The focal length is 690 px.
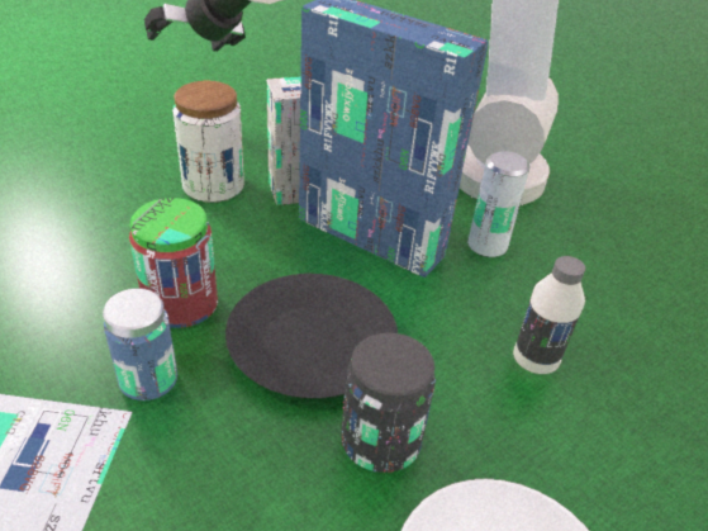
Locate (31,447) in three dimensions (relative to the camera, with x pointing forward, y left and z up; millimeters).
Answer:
(661, 317, -179)

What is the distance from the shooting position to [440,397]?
0.75m

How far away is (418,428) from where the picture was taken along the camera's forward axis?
63.6 cm

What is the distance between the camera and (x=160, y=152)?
107.9cm

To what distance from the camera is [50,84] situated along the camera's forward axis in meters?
1.22

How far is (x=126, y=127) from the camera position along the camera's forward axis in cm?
113.0

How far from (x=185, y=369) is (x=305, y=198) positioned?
303mm

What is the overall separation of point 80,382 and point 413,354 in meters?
0.36

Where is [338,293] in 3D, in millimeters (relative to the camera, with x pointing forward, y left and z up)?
(841, 18, -34)

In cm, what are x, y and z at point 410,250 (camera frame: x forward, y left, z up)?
(88.2, -7.2, 1.9)

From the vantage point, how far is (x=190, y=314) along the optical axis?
783 millimetres

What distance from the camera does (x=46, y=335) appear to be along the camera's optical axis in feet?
2.54

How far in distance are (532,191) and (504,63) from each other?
19.1 centimetres

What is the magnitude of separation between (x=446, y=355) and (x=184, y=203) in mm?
341

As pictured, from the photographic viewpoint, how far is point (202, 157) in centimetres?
93.5

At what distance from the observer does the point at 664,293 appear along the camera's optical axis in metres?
0.90
